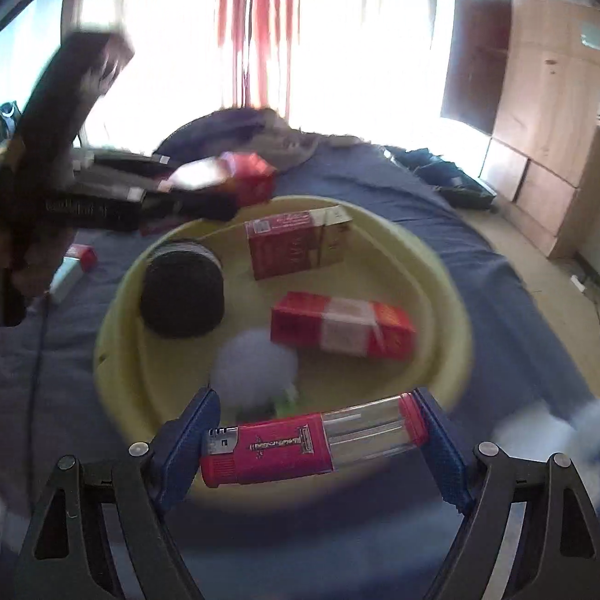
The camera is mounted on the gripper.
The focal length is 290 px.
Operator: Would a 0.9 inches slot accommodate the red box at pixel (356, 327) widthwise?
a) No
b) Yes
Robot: a
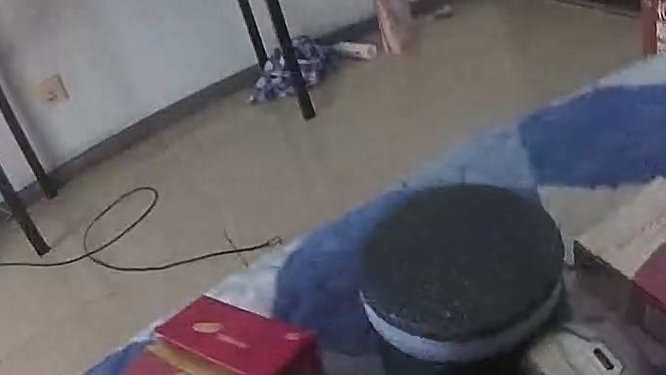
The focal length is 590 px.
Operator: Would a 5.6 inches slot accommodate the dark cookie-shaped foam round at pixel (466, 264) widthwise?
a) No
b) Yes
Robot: b
